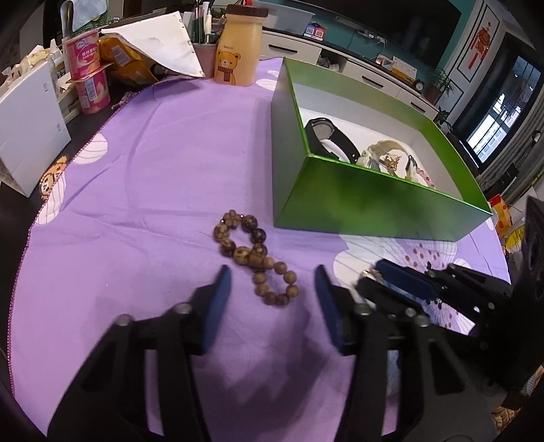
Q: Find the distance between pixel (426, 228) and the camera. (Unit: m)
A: 0.170 m
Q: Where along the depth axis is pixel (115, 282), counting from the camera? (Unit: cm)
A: 10.6 cm
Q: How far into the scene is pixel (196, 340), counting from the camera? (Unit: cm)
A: 6.6 cm
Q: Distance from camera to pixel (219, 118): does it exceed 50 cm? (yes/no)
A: no
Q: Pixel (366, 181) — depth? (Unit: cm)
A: 11.4 cm
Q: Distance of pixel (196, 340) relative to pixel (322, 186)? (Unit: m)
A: 0.101 m
